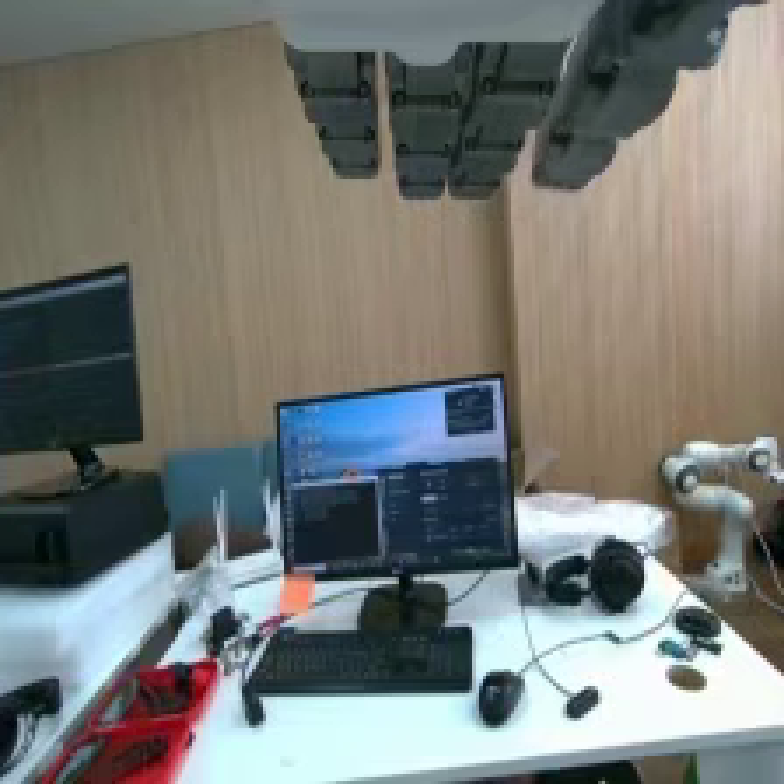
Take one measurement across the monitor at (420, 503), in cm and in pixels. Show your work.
True span ≈ 52.2 cm
Opposite edges: (284, 515), (511, 496)
Span in the image = √((511 - 284)² + (515 - 496)²) = 228 px
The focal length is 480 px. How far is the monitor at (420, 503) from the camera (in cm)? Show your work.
Depth = focal length × true span / span in the image = 480 × 52.2 / 228 = 109.9 cm
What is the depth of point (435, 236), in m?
2.800
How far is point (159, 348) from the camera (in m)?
2.859
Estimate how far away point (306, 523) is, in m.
1.122
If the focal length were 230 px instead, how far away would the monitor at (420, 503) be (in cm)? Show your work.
Depth = focal length × true span / span in the image = 230 × 52.2 / 228 = 52.7 cm
